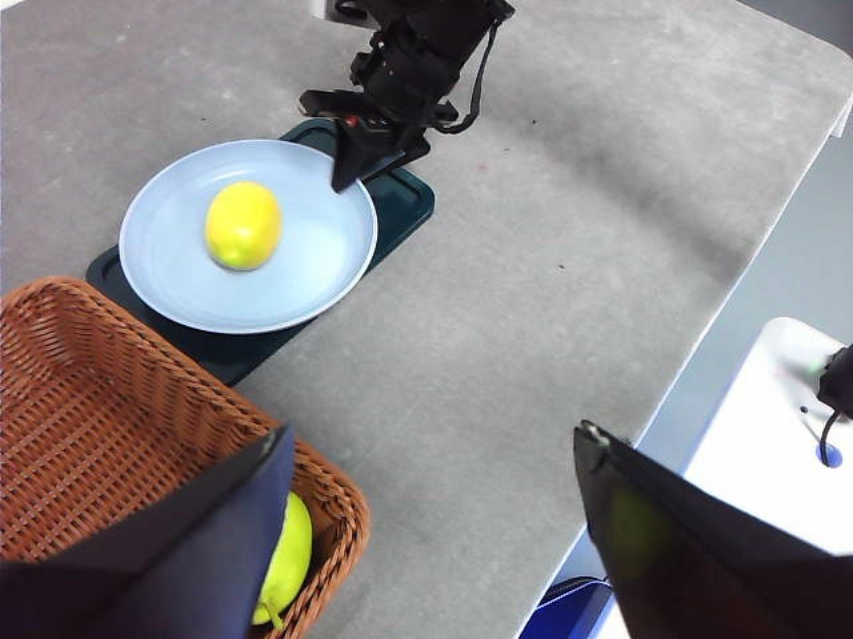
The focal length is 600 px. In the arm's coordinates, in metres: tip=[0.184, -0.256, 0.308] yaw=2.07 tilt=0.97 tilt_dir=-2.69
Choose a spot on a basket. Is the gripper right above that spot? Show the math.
Basket: at (79, 400)
Where the gripper would land: below the image
Gap right in the image ≈ -0.239 m
Gap up in the image ≈ 0.157 m
Image right, in the arm's axes = (cos(yaw), sin(yaw)) = (cos(2.07), sin(2.07)) = (-0.479, 0.878)
Image up, in the arm's axes = (-sin(yaw), cos(yaw)) = (-0.878, -0.479)
Move = gap right × image right + gap up × image up = -0.239 × (-0.479, 0.878) + 0.157 × (-0.878, -0.479) = (-0.023, -0.285) m
Target = tip + move = (0.184, -0.256) + (-0.023, -0.285) = (0.161, -0.541) m
Length of the move = √((-0.023)² + (-0.285)²) = 0.286 m
Lined up (within 0.02 m)? 0.286 ≥ 0.02, so no
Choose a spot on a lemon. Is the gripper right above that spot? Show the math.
Lemon: at (241, 222)
Where the gripper would land: below the image
Gap right in the image ≈ -0.139 m
Gap up in the image ≈ 0.288 m
Image right, in the arm's axes = (cos(yaw), sin(yaw)) = (cos(2.07), sin(2.07)) = (-0.479, 0.878)
Image up, in the arm's axes = (-sin(yaw), cos(yaw)) = (-0.878, -0.479)
Move = gap right × image right + gap up × image up = -0.139 × (-0.479, 0.878) + 0.288 × (-0.878, -0.479) = (-0.186, -0.260) m
Target = tip + move = (0.184, -0.256) + (-0.186, -0.260) = (-0.002, -0.516) m
Length of the move = √((-0.186)² + (-0.260)²) = 0.320 m
Lined up (within 0.02 m)? 0.320 ≥ 0.02, so no
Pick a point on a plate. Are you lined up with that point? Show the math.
Plate: at (312, 266)
Where the gripper would land: below the image
Gap right in the image ≈ -0.090 m
Gap up in the image ≈ 0.284 m
Image right, in the arm's axes = (cos(yaw), sin(yaw)) = (cos(2.07), sin(2.07)) = (-0.479, 0.878)
Image up, in the arm's axes = (-sin(yaw), cos(yaw)) = (-0.878, -0.479)
Move = gap right × image right + gap up × image up = -0.090 × (-0.479, 0.878) + 0.284 × (-0.878, -0.479) = (-0.206, -0.215) m
Target = tip + move = (0.184, -0.256) + (-0.206, -0.215) = (-0.022, -0.471) m
Length of the move = √((-0.206)² + (-0.215)²) = 0.298 m
Lined up (within 0.02 m)? 0.298 ≥ 0.02, so no
